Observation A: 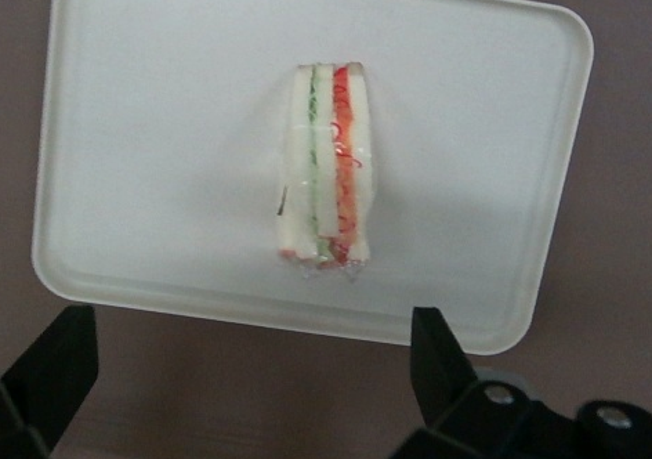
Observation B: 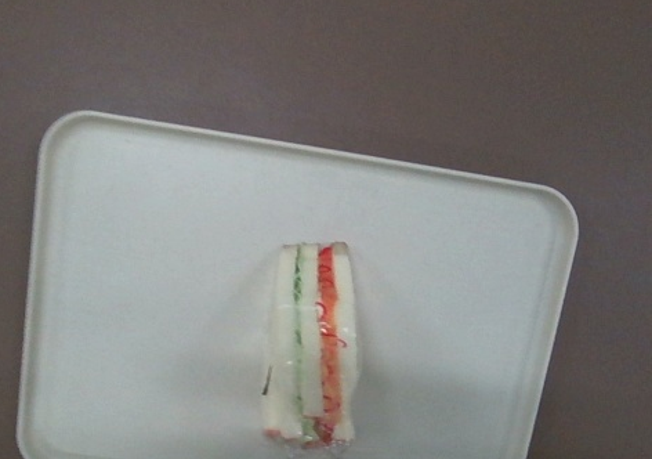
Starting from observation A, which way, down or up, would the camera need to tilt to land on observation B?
up
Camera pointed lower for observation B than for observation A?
no
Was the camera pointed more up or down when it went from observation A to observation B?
up
